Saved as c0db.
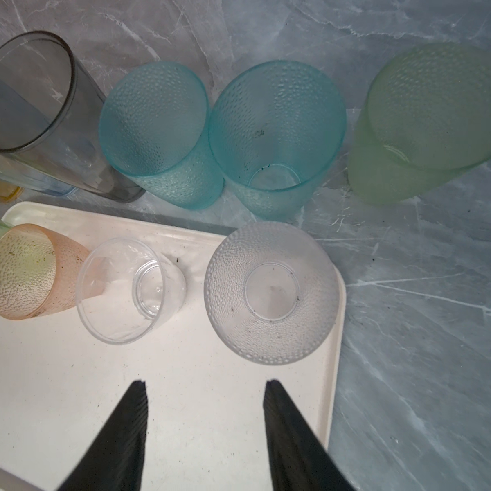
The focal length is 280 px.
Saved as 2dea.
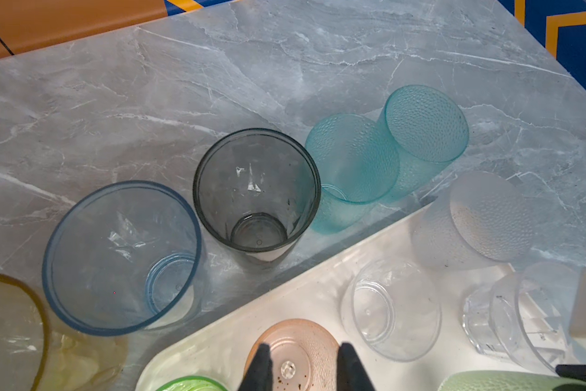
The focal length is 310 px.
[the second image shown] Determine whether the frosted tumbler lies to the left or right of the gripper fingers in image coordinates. Right.
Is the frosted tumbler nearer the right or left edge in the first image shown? Left.
